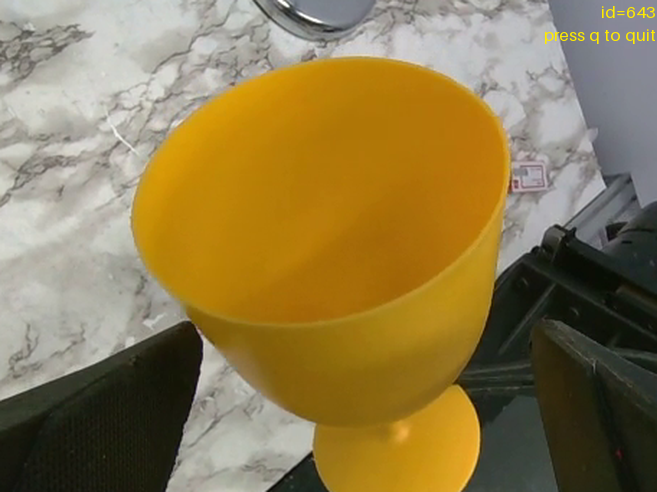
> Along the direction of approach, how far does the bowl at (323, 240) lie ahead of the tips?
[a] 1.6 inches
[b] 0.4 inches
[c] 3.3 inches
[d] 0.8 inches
[a]
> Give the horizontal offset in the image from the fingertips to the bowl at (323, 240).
Left: 0.6 inches
